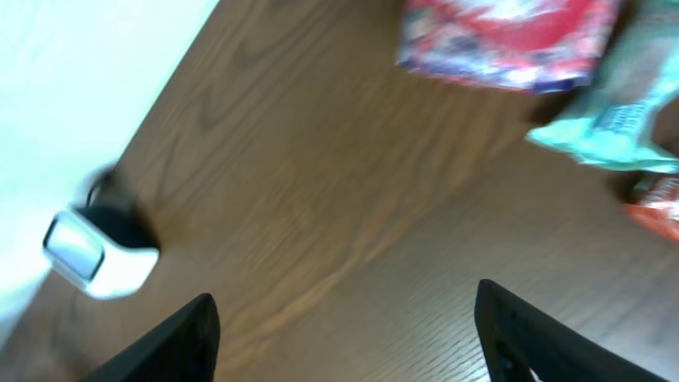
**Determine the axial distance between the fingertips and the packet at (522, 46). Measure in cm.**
17.9 centimeters.

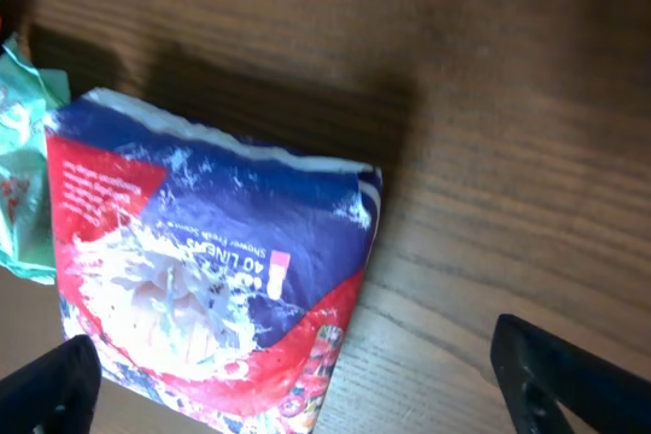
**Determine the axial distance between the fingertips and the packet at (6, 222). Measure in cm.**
10.4 centimeters.

